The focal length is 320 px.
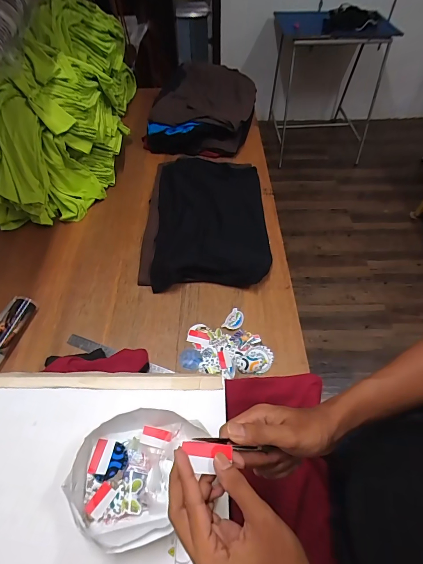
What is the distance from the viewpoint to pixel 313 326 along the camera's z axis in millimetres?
1681

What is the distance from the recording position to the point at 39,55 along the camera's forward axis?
872 millimetres

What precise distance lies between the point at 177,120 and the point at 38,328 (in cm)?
83.3

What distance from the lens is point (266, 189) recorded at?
110.1 centimetres

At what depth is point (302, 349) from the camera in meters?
0.766

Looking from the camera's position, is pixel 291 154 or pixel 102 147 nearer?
pixel 102 147

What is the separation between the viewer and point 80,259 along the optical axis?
910 mm

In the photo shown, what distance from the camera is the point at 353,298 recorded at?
181.8 cm

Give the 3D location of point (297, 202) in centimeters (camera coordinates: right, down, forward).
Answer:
(61.8, -56.9, 225.8)

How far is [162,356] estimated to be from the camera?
29.38 inches

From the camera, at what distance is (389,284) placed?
189.3 centimetres

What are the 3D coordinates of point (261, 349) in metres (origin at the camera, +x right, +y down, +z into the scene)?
(0.120, 0.163, 0.759)

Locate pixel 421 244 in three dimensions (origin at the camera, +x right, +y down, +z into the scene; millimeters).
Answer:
(1370, -242, 2053)

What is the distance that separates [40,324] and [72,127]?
581 millimetres

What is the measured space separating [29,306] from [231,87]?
1215 millimetres

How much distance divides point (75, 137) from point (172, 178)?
304mm

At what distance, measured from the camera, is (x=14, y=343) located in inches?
29.48

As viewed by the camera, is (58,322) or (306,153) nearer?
(58,322)

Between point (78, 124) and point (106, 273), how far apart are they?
1.486 feet

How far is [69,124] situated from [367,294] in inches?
66.97

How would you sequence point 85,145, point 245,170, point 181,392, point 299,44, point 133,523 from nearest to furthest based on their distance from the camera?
point 133,523 < point 181,392 < point 85,145 < point 245,170 < point 299,44

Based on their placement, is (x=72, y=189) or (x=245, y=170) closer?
(x=72, y=189)

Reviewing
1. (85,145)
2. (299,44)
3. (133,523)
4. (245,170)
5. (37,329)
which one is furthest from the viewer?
(299,44)
